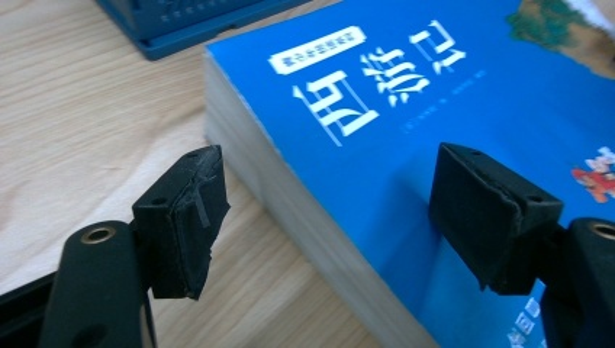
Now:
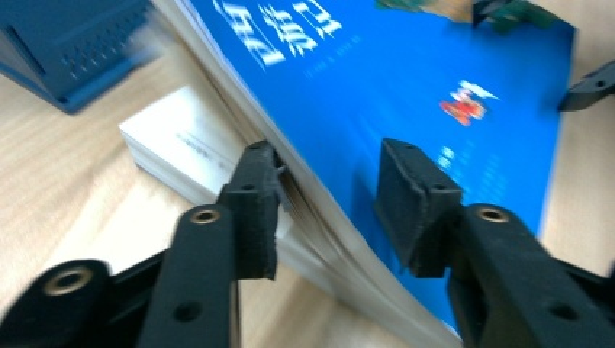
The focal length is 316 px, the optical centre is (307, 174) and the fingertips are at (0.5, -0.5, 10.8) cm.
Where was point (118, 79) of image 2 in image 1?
[220, 31]
